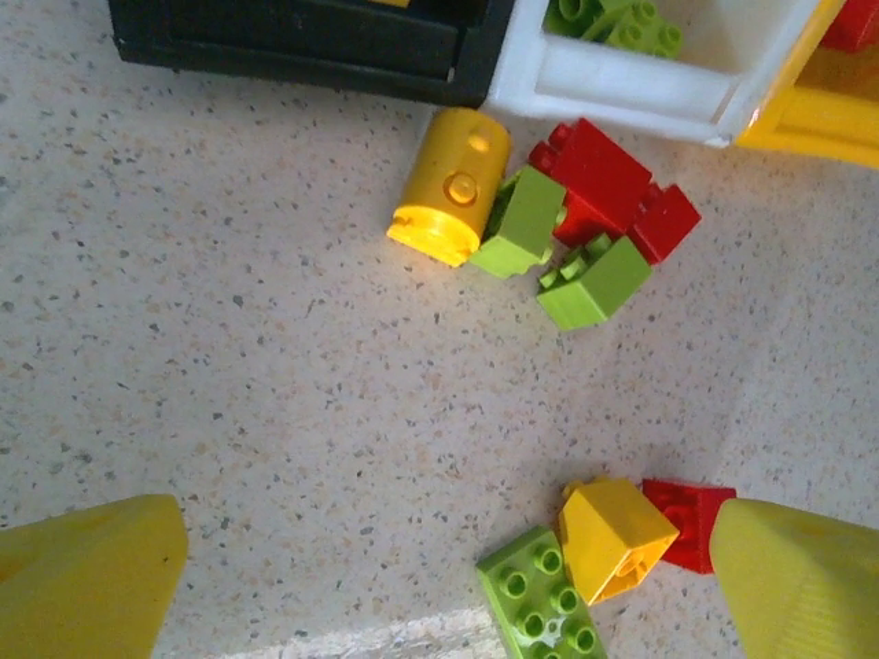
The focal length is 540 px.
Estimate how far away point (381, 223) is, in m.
0.207
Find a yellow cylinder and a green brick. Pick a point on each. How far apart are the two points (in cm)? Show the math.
Yellow cylinder: at (441, 216), depth ≈ 18.6 cm
Green brick: at (544, 621), depth ≈ 19.1 cm
Gap across the image ≈ 14.9 cm
Depth gap = 19.1 - 18.6 = 0.5 cm
Total distance = sqrt(gap across the image^2 + depth gap^2) = sqrt(14.9^2 + 0.5^2) = 14.9 cm
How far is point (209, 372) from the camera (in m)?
0.179
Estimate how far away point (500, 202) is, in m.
0.201
